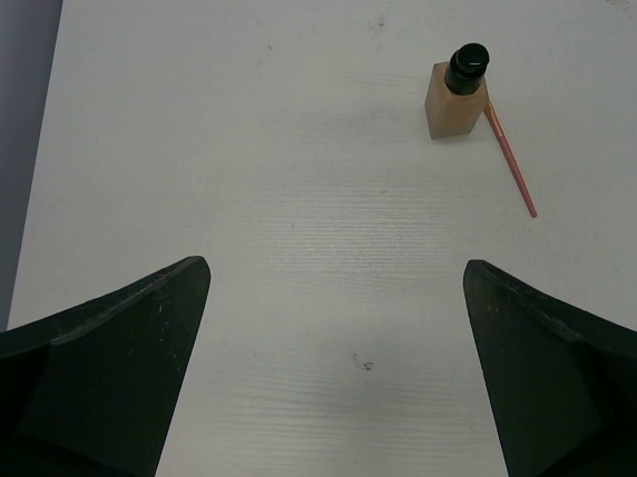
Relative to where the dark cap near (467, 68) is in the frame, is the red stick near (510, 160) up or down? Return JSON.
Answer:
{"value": "down"}
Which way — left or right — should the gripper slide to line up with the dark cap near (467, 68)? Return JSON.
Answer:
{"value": "right"}
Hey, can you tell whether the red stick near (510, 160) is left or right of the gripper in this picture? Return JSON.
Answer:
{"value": "right"}
